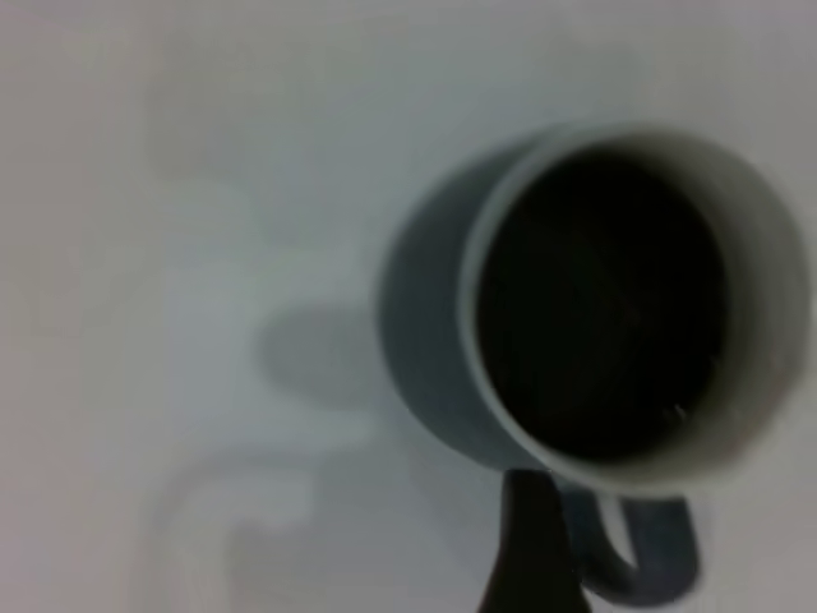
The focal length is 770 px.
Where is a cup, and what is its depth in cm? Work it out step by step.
Position in the image: (427, 248)
Opposite edges: (530, 140), (698, 563)
Size in the image = √((698 - 530)² + (563 - 140)²) = 455 px
Real size ≈ 15.7 cm
Distance = focal length × real size / size in the image = 770 × 15.7 / 455 = 26.6 cm
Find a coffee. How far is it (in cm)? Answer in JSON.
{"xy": [603, 300], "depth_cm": 25.8}
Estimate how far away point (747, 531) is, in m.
0.277
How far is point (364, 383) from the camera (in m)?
0.248
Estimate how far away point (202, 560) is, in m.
0.238
